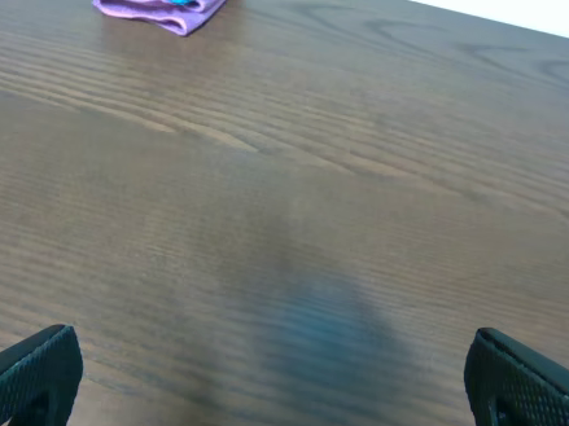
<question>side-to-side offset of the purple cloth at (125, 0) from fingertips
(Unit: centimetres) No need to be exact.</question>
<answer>Left: 14 cm.</answer>
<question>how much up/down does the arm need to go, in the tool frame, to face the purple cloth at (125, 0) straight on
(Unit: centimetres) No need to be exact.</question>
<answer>Up: 7 cm.</answer>
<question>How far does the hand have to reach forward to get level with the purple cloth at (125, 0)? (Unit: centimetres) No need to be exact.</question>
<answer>About 38 cm.</answer>
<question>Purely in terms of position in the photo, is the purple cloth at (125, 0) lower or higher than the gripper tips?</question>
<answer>Higher.</answer>
